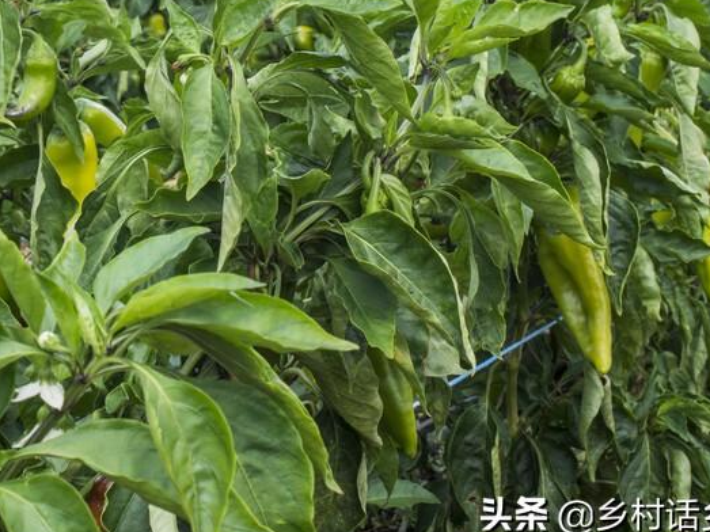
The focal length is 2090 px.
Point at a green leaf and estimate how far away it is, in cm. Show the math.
Position in the image: (255, 322)
Opposite edges: (162, 315), (355, 344)
Size in the image = √((355 − 162)² + (344 − 315)²) = 195 px
Real size ≈ 8.3 cm
Distance from the camera = focal length × real size / size in the image = 2090 × 8.3 / 195 = 89.0 cm
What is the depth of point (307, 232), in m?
1.23
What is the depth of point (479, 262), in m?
1.30
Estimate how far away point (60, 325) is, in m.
0.91
